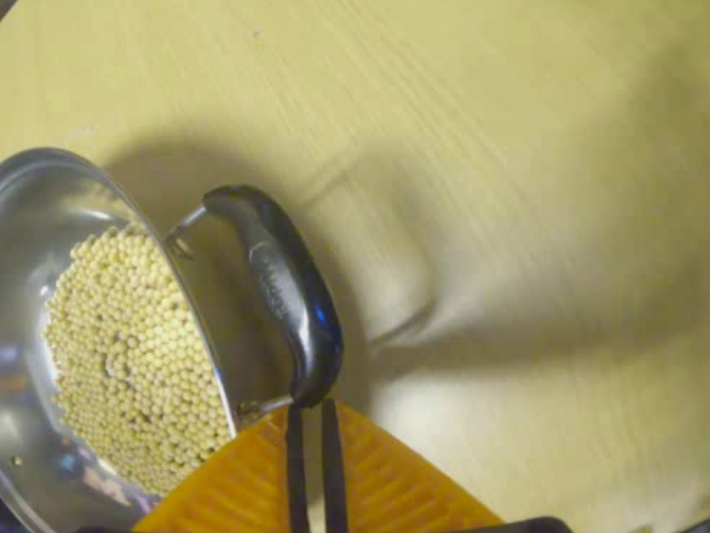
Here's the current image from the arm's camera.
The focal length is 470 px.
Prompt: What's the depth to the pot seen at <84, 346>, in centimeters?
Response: 26.3 centimeters

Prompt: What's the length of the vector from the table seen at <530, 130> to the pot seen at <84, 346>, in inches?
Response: 11.4 inches

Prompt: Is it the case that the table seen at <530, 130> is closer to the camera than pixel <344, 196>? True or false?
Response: True

